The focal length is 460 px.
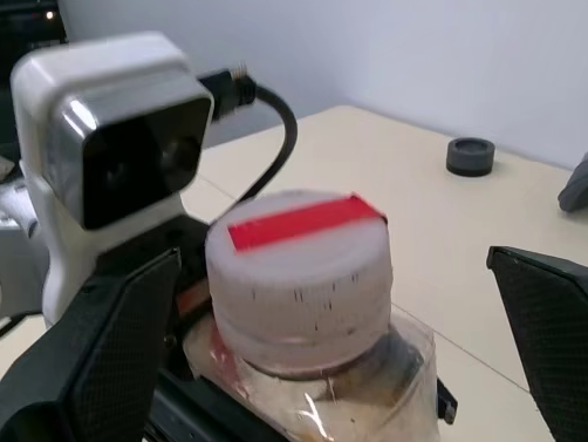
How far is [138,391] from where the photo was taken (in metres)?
0.076

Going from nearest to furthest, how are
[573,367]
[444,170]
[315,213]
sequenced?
1. [573,367]
2. [315,213]
3. [444,170]

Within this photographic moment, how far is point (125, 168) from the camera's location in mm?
123

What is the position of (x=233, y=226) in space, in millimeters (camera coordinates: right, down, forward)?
(-13, 1, 102)

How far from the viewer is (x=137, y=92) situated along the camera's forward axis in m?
0.119

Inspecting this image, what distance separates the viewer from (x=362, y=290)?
0.298 ft

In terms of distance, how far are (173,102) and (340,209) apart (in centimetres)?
5.4

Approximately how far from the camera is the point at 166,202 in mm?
162

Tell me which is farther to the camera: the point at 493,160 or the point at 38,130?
the point at 493,160

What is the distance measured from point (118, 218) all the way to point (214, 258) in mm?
56

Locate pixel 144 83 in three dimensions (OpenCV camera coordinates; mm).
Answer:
(-40, -37, 122)

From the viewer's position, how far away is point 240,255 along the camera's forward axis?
0.306ft

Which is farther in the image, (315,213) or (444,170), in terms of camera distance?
(444,170)

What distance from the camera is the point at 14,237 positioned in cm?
19.0

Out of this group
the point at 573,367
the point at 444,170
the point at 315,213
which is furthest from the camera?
the point at 444,170

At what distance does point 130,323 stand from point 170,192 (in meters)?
0.076

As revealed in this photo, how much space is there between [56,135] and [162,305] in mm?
56

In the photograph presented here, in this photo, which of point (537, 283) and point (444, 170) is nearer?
point (537, 283)

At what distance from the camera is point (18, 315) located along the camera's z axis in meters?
0.215

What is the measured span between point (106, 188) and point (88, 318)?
2.51 inches

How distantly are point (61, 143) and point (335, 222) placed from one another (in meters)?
0.071

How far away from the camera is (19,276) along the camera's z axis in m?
0.199

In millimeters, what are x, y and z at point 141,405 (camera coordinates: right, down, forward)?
(-26, 31, 77)
